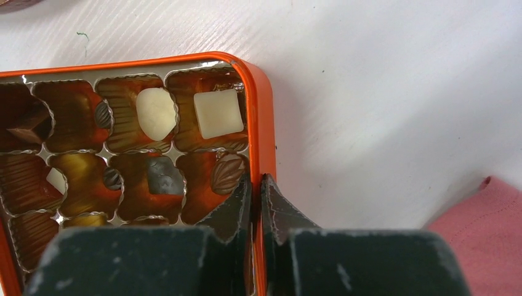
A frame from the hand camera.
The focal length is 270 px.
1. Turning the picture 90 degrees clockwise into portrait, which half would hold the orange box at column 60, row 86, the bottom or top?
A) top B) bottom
A)
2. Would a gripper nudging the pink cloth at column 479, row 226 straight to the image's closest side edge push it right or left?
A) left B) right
B)
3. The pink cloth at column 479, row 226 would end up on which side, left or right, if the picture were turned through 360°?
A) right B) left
A)
